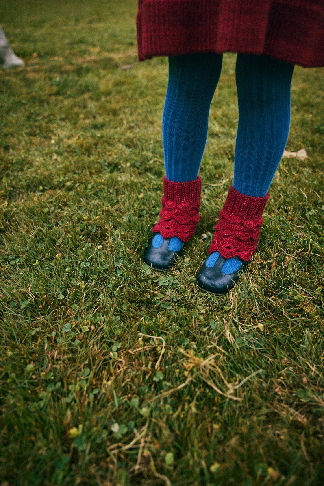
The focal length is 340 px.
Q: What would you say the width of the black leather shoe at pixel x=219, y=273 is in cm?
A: 6 cm
